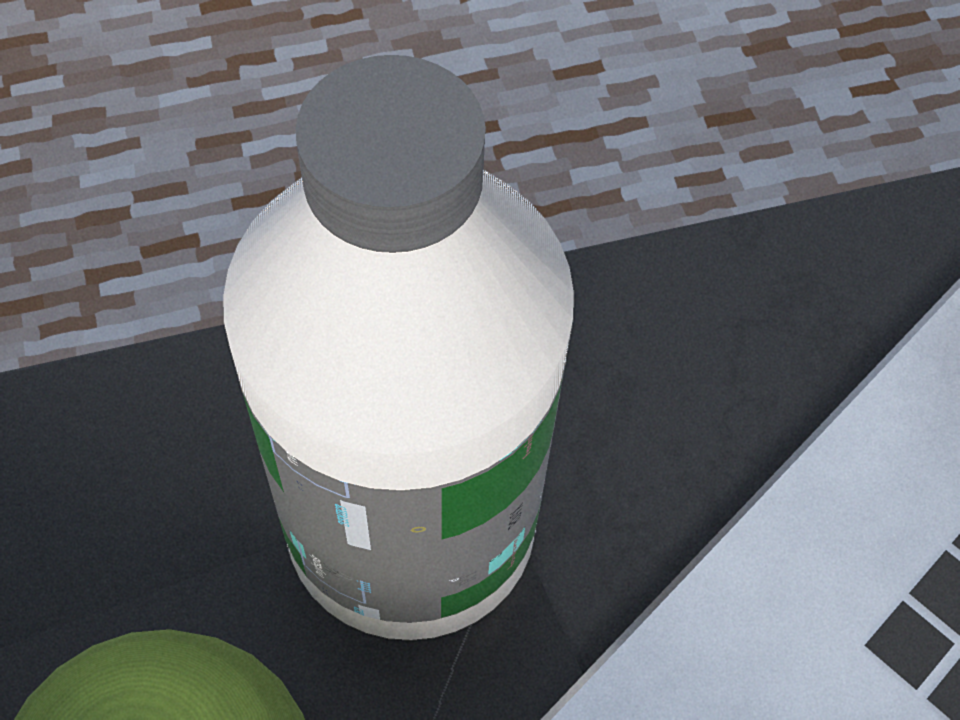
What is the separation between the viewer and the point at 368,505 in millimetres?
265

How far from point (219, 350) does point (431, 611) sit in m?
0.11

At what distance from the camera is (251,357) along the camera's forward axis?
0.806 ft

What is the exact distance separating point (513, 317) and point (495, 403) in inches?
0.63

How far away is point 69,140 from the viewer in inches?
47.38

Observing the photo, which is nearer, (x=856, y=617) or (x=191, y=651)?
(x=191, y=651)

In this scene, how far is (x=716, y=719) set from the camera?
1.069 feet

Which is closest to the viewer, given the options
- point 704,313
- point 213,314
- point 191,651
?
point 191,651

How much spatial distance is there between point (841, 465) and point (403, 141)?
0.19 m

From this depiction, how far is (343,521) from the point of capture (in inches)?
10.90

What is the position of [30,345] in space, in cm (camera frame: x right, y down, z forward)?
(-37.0, -1.2, 110.5)

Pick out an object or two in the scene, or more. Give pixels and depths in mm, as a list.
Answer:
- bottle [401,352]: 231 mm

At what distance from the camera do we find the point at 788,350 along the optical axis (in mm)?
389

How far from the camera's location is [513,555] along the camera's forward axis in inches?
12.77

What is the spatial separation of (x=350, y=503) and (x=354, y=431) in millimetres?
31

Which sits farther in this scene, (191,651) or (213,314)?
(213,314)

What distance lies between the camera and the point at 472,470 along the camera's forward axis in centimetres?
25.7

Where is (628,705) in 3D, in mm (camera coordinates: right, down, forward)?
(36, 84, 327)
